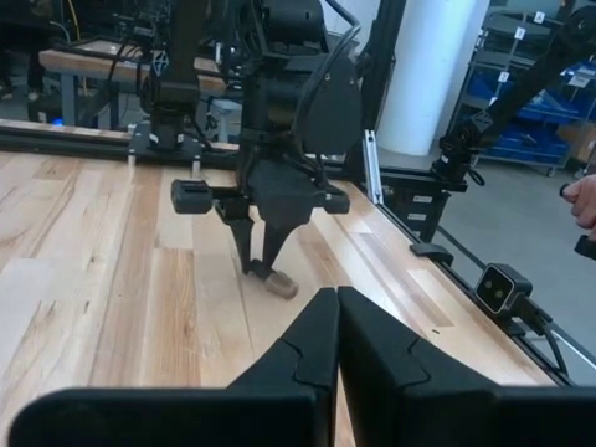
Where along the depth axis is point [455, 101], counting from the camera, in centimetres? It's roughly 388.8 centimetres from the lens.
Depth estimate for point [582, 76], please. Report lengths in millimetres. Approximately 4104 millimetres.
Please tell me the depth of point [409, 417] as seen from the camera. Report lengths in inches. Point [409, 417] sits about 2.2 inches away.
